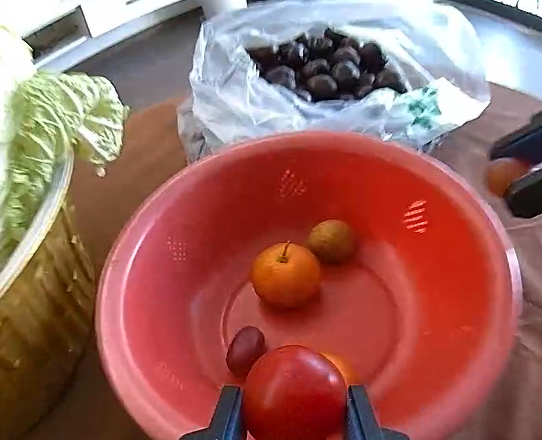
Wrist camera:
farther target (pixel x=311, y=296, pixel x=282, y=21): pixel x=282, y=21
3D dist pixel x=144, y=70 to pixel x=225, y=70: 159.4 centimeters
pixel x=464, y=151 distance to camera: 31.2 centimeters
